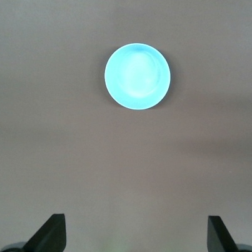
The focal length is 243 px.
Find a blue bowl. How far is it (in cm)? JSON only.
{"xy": [138, 76], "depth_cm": 47.6}
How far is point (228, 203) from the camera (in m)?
0.588
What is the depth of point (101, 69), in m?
0.474
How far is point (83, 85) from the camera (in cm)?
48.5
